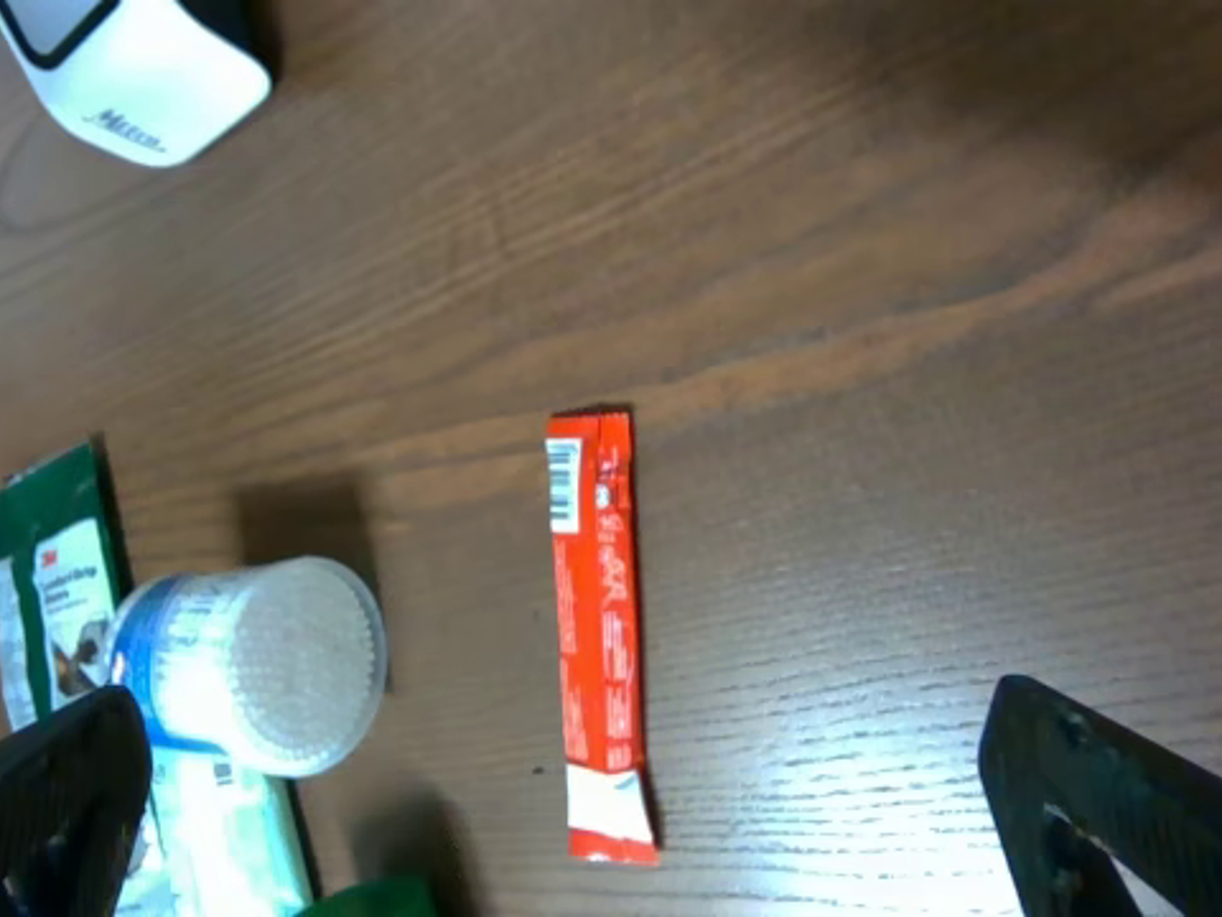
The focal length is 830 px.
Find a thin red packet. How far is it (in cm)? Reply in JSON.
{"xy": [589, 436], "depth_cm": 28.8}
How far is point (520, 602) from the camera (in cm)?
31.1
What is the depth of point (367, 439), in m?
0.346
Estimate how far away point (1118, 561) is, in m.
0.217
